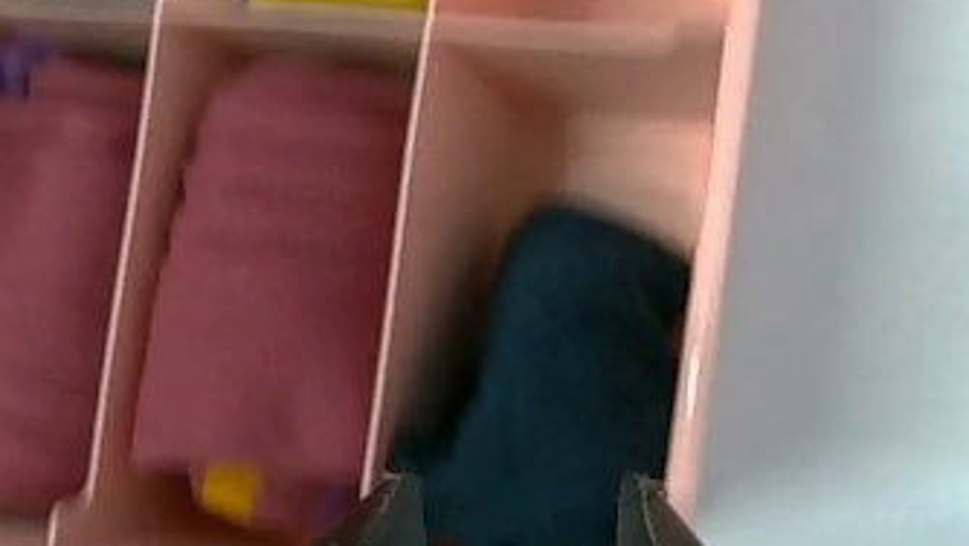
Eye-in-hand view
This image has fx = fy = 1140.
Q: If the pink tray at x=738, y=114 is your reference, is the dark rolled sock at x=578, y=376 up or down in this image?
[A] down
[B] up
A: A
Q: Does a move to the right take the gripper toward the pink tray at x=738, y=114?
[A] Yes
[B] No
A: A
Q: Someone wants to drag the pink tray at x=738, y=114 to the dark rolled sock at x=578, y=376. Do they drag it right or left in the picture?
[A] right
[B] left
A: B
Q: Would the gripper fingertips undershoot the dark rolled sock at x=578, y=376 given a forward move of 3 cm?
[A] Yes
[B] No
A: A
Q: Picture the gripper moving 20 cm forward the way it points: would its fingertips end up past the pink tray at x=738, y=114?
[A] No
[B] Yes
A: B
